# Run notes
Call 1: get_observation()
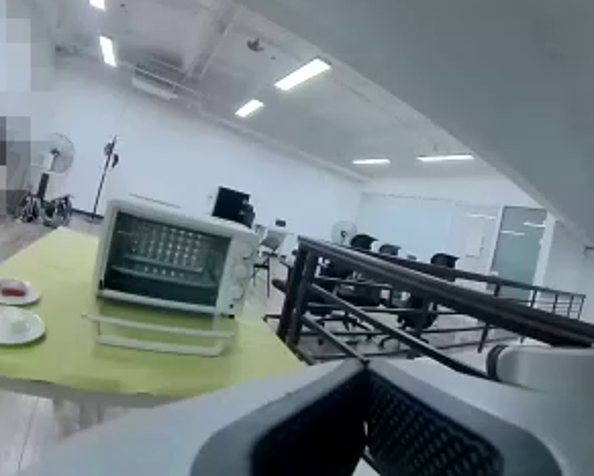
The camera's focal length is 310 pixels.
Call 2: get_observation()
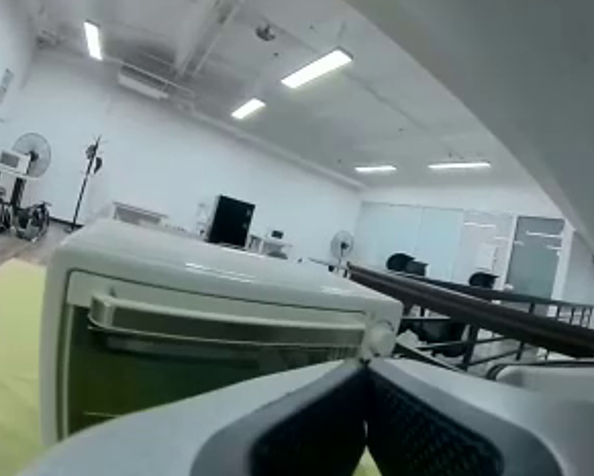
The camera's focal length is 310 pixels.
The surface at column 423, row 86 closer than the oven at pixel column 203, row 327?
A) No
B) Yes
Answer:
A
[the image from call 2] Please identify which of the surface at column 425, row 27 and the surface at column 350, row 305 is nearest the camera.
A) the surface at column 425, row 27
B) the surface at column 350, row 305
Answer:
B
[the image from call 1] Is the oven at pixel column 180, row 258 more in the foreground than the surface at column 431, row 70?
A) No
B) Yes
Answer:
B
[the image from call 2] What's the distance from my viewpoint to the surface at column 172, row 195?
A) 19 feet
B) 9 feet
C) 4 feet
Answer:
A
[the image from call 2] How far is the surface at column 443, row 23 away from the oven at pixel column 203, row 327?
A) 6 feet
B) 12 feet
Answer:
A
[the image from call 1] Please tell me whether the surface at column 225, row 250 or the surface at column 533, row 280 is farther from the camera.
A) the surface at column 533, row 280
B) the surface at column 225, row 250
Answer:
A
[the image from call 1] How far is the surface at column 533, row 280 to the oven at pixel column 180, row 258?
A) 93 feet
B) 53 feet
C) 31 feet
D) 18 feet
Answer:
D
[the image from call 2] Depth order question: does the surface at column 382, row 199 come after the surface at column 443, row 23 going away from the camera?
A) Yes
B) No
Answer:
A
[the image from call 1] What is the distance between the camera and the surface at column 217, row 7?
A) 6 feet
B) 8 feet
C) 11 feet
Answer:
C
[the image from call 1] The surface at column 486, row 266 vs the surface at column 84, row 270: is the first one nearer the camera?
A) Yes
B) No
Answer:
B
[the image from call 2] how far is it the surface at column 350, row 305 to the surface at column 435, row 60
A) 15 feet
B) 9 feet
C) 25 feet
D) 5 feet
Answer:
D
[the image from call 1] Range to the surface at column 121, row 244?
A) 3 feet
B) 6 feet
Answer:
A
